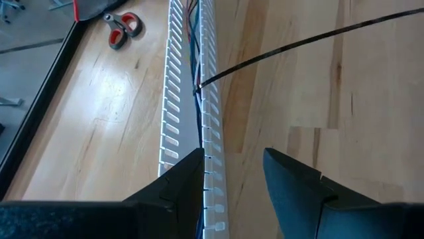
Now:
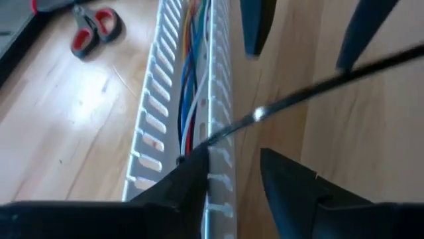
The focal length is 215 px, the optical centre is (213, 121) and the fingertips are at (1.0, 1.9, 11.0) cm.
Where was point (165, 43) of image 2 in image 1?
[174, 31]
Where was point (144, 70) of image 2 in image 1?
[162, 51]
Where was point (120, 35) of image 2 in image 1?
[142, 31]
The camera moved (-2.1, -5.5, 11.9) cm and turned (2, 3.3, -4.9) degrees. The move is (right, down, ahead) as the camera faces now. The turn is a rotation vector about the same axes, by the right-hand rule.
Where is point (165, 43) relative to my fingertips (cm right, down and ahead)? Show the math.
Match in image 1: (174, 31)
Lens distortion: small
Corrected for the turn = (174, 31) rotated by (-2, -3.3, 4.9) degrees = (169, 35)
Disparity in y = 35 − 43 = -8 px, too small to triangulate
Depth ≈ 18.9 cm
Right of the camera = (x − centre x) × depth ÷ focal length = (165 − 213) × 18.9 ÷ 215 = -4.2 cm
Down from the camera = (y − centre y) × depth ÷ focal length = (43 − 121) × 18.9 ÷ 215 = -6.9 cm
Offset = (right, down, depth) − fingertips = (-4.2, -6.9, 18.9) − (1.0, 1.9, 11.0) = (-5.2, -8.8, 7.9) cm
Between the fingers? no
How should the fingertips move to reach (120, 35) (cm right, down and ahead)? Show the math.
Match in image 1: (142, 31)
Lens distortion: small
Corrected for the turn = (142, 31) rotated by (-2, -3.3, 4.9) degrees = (137, 32)
Disparity in x = 137 − 120 = 17 px
Pixels from centre = 137 − 213 = -76 px
Depth = (focal length × move right − pixels from centre × move ahead) ÷ disparity = (215 × (-2.1) − (-76) × 11.9) ÷ 17 = (-451.5 − (-904.4)) ÷ 17 = 452.9 ÷ 17 = 26.6 cm
Right of the camera = (x − centre x) × depth ÷ focal length = (120 − 213) × 26.6 ÷ 215 = -11.5 cm
Down from the camera = (y − centre y) × depth ÷ focal length = (35 − 121) × 26.6 ÷ 215 = -10.6 cm
Offset = (right, down, depth) − fingertips = (-11.5, -10.6, 26.6) − (1.0, 1.9, 11.0) = (-12.5, -12.5, 15.6) cm
Between the fingers? no
